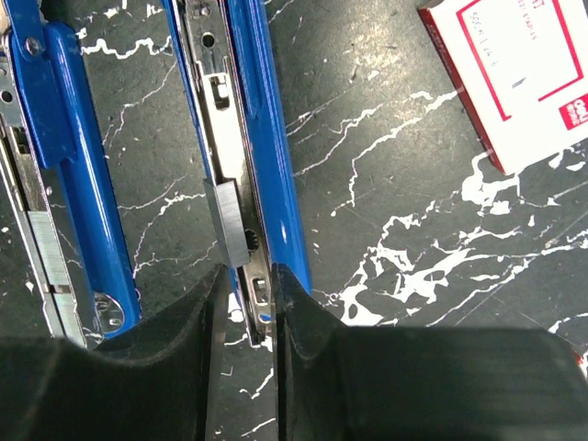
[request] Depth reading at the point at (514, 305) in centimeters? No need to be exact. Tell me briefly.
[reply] It's 20 cm away.
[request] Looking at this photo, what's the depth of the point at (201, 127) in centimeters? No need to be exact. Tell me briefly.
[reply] Its depth is about 13 cm.
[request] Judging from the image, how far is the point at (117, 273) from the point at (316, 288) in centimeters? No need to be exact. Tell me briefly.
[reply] That's roughly 10 cm.
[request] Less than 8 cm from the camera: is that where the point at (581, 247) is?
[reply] No.
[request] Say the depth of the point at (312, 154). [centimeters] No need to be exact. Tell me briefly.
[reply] It's 16 cm away.
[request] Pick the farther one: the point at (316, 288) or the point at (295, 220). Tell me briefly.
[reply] The point at (316, 288) lies farther out.
